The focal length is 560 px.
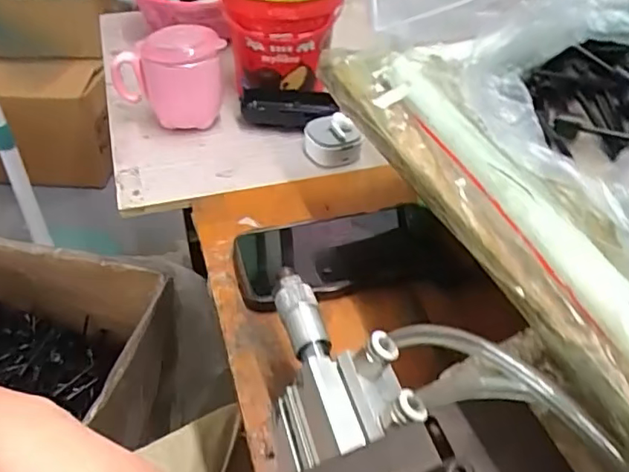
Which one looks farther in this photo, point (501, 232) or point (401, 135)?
point (401, 135)

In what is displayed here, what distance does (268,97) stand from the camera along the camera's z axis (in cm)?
62.4

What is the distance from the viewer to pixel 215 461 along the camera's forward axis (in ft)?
1.633

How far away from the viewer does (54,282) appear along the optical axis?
895mm

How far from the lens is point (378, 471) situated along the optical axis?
0.225 m

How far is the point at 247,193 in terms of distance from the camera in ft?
1.729

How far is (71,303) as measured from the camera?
37.28 inches

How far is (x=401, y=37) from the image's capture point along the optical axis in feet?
1.634

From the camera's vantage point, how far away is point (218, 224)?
48.7 centimetres

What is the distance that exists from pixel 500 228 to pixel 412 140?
95 mm

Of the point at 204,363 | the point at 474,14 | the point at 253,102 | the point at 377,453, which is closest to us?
the point at 377,453

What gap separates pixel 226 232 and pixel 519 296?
0.936 ft

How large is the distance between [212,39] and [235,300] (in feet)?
0.953

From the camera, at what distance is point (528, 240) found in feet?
0.850

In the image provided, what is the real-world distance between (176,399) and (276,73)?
1.558 ft

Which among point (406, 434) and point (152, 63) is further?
point (152, 63)

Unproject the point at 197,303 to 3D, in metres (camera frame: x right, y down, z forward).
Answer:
(-0.170, 0.097, 0.809)

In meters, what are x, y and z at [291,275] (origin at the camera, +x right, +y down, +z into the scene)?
(-0.014, 0.024, 0.344)

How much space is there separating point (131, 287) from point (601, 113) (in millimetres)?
683

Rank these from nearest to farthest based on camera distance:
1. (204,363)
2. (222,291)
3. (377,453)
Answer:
(377,453)
(222,291)
(204,363)

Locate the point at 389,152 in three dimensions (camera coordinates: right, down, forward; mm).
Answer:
(48, -55, 360)

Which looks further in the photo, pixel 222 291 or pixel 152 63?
pixel 152 63

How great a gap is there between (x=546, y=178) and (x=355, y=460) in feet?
0.585
